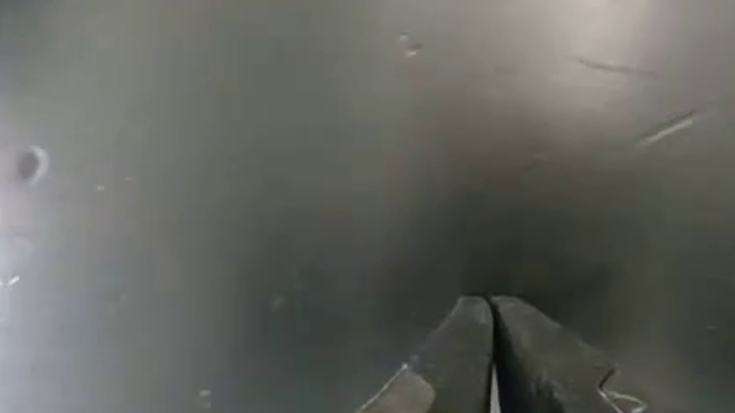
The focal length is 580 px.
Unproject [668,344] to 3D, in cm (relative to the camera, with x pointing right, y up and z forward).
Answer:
(5.7, -2.6, 10.2)

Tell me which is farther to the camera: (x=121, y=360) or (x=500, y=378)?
(x=121, y=360)

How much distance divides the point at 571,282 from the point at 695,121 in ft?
0.122

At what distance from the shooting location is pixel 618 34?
0.099m

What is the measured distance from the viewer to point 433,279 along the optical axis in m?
0.108

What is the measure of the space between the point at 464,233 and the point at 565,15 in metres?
0.044

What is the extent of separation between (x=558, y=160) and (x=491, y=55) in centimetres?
2.3

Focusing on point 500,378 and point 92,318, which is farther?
point 92,318

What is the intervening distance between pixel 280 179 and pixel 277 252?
0.54 inches

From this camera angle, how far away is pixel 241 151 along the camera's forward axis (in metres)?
0.112

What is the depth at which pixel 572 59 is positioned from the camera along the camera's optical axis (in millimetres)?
101

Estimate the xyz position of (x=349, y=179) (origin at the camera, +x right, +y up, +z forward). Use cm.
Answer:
(-0.3, 0.5, 10.9)

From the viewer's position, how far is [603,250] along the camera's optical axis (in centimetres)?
10.2

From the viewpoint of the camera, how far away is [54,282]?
0.392ft

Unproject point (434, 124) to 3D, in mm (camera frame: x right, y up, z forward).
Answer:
(13, 15, 106)

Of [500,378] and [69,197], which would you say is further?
[69,197]

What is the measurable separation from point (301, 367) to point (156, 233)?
3.8cm

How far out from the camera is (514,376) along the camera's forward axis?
0.083 metres

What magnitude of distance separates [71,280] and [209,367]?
0.104 ft

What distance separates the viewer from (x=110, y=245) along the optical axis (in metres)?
0.117

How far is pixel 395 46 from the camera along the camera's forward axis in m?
0.106
